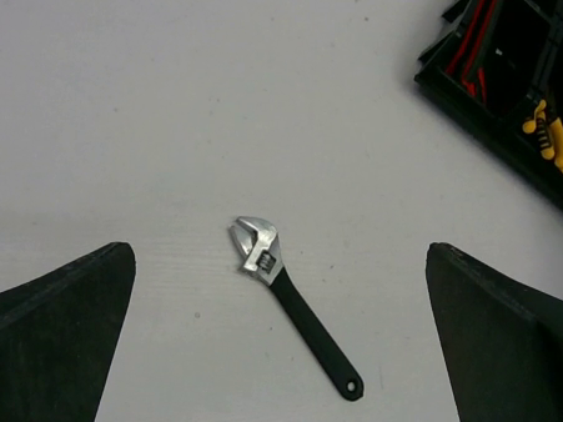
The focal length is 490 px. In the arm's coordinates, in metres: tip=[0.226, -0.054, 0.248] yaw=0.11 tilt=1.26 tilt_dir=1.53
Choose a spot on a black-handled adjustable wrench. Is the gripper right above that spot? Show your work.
Black-handled adjustable wrench: at (292, 302)
Spot straight below the gripper: (147, 324)
Error right in the image ≈ 0.121 m
Error up in the image ≈ 0.021 m
Image right, in the arm's axes = (cos(yaw), sin(yaw)) = (cos(0.11), sin(0.11)) = (0.994, 0.110)
Image up, in the arm's axes = (-sin(yaw), cos(yaw)) = (-0.110, 0.994)
Move = error right × image right + error up × image up = 0.121 × (0.994, 0.110) + 0.021 × (-0.110, 0.994) = (0.118, 0.034) m
Target = tip + move = (0.226, -0.054) + (0.118, 0.034) = (0.344, -0.020) m
Distance to move = √(0.118² + 0.034²) = 0.123 m
Lined up (within 0.02 m)? 0.123 ≥ 0.02, so no
